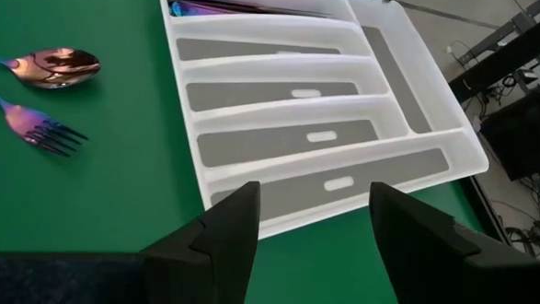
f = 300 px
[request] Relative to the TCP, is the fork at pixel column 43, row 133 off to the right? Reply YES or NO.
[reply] NO
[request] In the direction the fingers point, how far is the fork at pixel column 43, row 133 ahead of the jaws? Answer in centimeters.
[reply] 11.9 cm
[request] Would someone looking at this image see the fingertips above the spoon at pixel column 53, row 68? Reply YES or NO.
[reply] NO
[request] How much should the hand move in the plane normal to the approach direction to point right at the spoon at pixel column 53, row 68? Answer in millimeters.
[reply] 200 mm to the left; 26 mm up
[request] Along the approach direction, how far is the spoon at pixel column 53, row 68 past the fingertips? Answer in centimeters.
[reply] 14.7 cm
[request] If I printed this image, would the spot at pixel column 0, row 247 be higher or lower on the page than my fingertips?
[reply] lower
